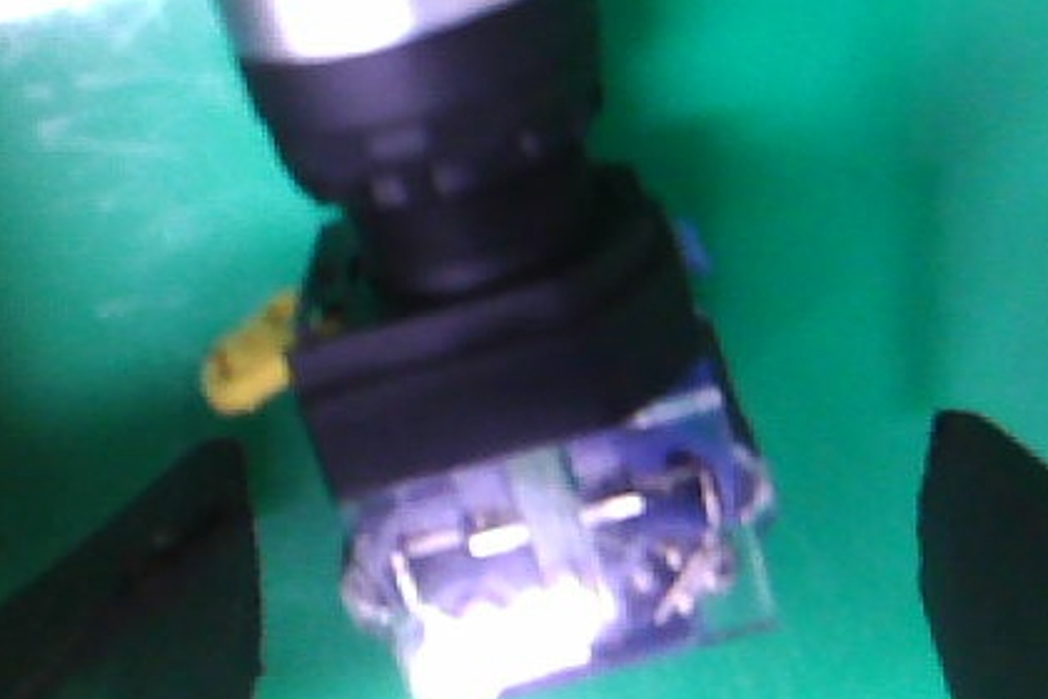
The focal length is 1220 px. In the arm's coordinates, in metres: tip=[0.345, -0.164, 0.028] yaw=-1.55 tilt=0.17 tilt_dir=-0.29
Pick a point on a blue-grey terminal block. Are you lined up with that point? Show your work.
Blue-grey terminal block: pixel (565, 580)
Where the gripper would land: (603, 523)
Error right in the picture ≈ -0.004 m
Error up in the picture ≈ 0.000 m
Picture right, in the arm's axes = (cos(yaw), sin(yaw)) = (cos(-1.55), sin(-1.55)) = (0.021, -1.000)
Picture up, in the arm's axes = (-sin(yaw), cos(yaw)) = (1.000, 0.021)
Move = error right × picture right + error up × picture up = -0.004 × (0.021, -1.000) + 0.000 × (1.000, 0.021) = (0.000, 0.004) m
Goal = tip + move = (0.345, -0.164) + (0.000, 0.004) = (0.345, -0.160) m
Distance to move = √(0.000² + 0.004²) = 0.004 m
Lined up (within 0.02 m)? 0.004 < 0.02, so yes
